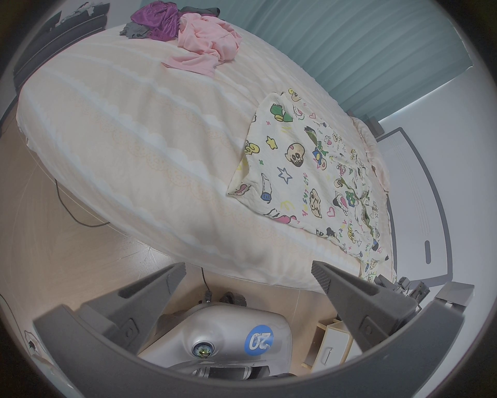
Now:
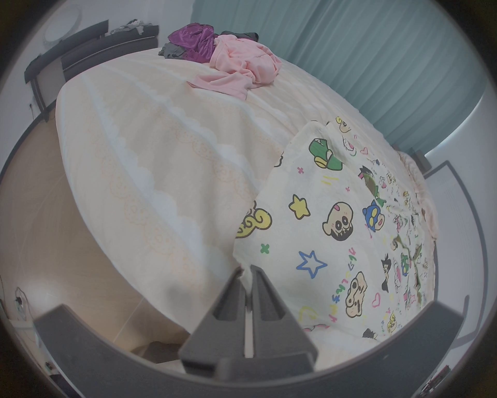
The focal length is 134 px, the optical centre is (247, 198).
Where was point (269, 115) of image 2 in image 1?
[234, 91]
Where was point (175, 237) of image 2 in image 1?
[191, 174]
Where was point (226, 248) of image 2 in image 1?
[223, 176]
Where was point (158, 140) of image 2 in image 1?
[158, 113]
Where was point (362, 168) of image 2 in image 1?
[306, 127]
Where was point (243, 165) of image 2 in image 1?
[223, 127]
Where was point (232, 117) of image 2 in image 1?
[208, 93]
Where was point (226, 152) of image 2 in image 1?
[210, 119]
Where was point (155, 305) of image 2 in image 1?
[180, 229]
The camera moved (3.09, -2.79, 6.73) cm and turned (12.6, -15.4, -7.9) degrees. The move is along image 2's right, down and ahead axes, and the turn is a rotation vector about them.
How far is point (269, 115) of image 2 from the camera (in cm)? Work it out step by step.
In image 1: (234, 91)
Lens distortion: too large to triangulate
Depth ≈ 17.9 cm
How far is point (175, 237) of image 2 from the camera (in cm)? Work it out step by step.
In image 1: (191, 174)
Lens distortion: too large to triangulate
Depth ≈ 8.6 cm
